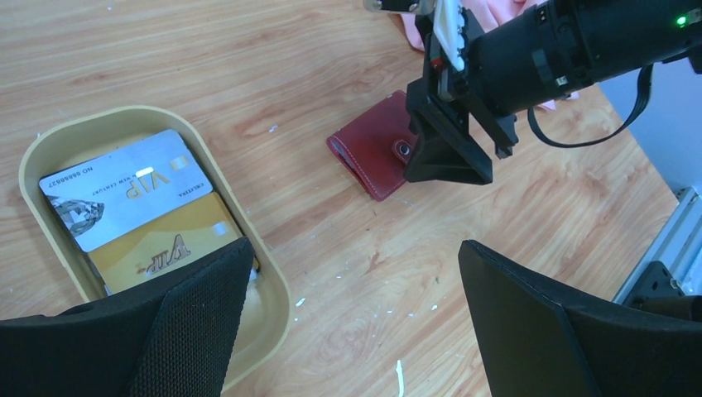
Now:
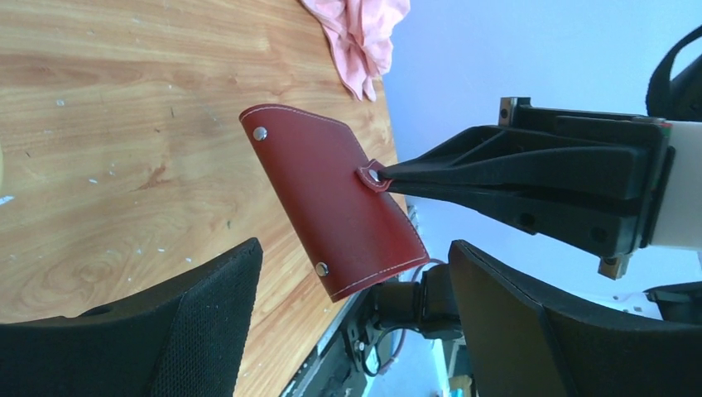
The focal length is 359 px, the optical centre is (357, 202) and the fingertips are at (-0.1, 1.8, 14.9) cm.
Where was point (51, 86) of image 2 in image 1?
[307, 229]
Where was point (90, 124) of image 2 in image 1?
[329, 242]
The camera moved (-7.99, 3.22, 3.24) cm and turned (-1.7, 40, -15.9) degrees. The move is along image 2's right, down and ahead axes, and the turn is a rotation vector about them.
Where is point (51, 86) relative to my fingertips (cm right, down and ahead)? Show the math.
Same point in image 1: (307, 229)
Lens distortion: small
With the camera's turn undone = (307, 229) rotated by (1.7, -40, 15.9) degrees = (-44, 159)
Parallax in x = -44 − 51 = -95 px
Pixels from centre = -44 − 357 = -401 px
Depth = (focal length × move right − pixels from centre × move ahead) ÷ parallax = (359 × (-7.99) − (-401) × 3.24) ÷ (-95) = (-2868.41 − (-1299.24)) ÷ (-95) = -1569.17 ÷ (-95) = 16.5 cm
Right of the camera ≈ -14.3 cm
Down from the camera ≈ -5.4 cm
Offset = (right, down, depth) − fingertips = (-14.3, -5.4, 16.5) − (-0.1, 1.8, 14.9) = (-14.2, -7.2, 1.6) cm
Would the fingertips close on that exact spot? no
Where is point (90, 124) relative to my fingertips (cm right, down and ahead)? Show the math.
Same point in image 1: (329, 242)
Lens distortion: small
With the camera's turn undone = (329, 242) rotated by (1.7, -40, 15.9) degrees = (-5, 186)
Parallax in x = -5 − 90 = -95 px
Pixels from centre = -5 − 357 = -362 px
Depth = (focal length × move right − pixels from centre × move ahead) ÷ parallax = (359 × (-7.99) − (-362) × 3.24) ÷ (-95) = (-2868.41 − (-1172.88)) ÷ (-95) = -1695.53 ÷ (-95) = 17.8 cm
Right of the camera ≈ -13.4 cm
Down from the camera ≈ -3.9 cm
Offset = (right, down, depth) − fingertips = (-13.4, -3.9, 17.8) − (-0.1, 1.8, 14.9) = (-13.3, -5.7, 2.9) cm
Would the fingertips close on that exact spot? no
